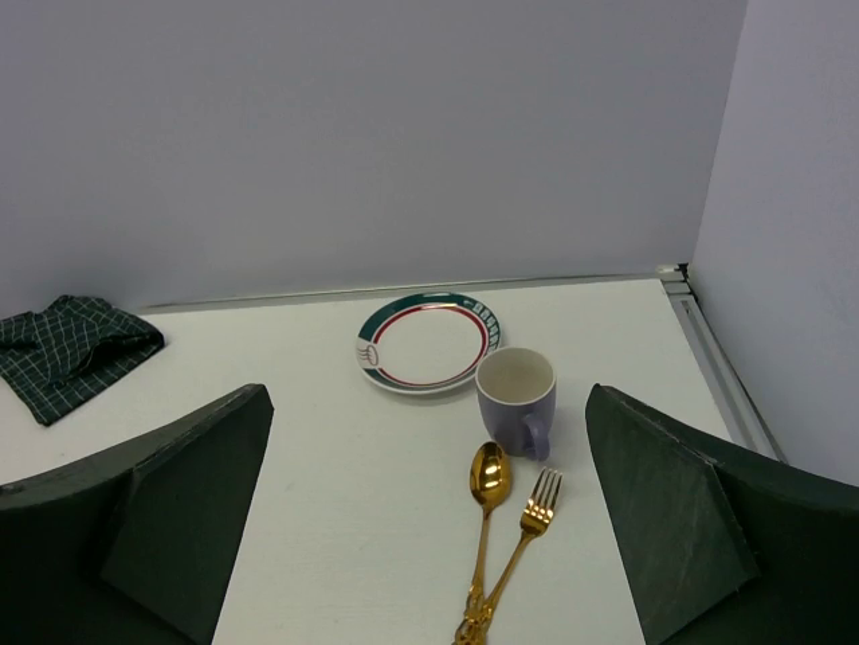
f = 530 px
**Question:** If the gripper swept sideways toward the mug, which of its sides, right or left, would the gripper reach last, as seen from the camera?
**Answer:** right

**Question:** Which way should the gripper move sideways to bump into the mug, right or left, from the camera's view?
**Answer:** right

